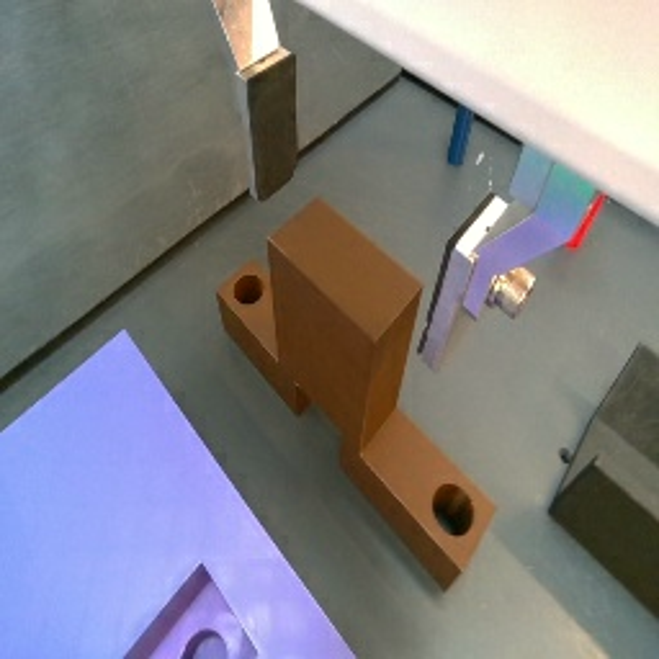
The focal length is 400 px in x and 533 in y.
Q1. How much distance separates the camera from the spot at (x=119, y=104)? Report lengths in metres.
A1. 0.279m

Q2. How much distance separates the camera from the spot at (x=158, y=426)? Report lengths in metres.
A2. 0.180m

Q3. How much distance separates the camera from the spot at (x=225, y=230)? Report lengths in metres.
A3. 0.322m

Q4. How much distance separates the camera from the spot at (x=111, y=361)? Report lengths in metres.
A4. 0.196m

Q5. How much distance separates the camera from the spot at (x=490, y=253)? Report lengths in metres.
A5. 0.107m

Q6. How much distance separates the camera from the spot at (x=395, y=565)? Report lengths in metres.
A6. 0.205m

